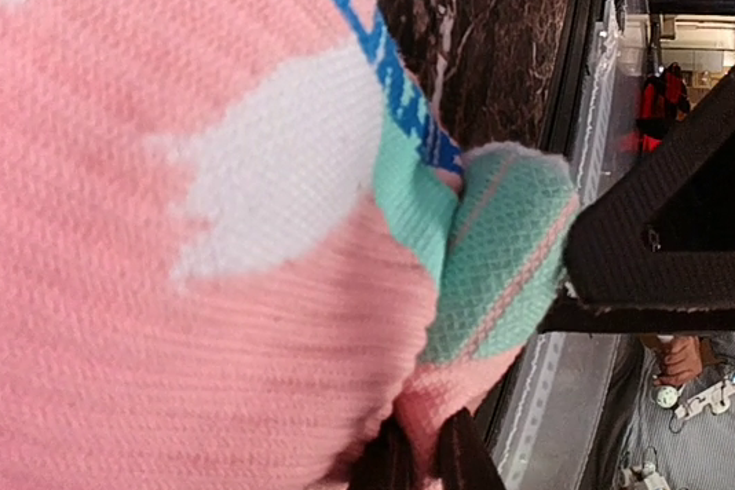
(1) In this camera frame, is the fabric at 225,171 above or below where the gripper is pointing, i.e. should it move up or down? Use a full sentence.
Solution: For pointing at the fabric at 225,171, the required shift in the wrist image is up.
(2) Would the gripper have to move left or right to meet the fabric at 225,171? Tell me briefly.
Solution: The fabric at 225,171 is positioned to the gripper's left.
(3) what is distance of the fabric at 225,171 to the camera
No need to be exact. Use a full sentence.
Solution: The fabric at 225,171 has a depth from the camera of 5 centimetres.
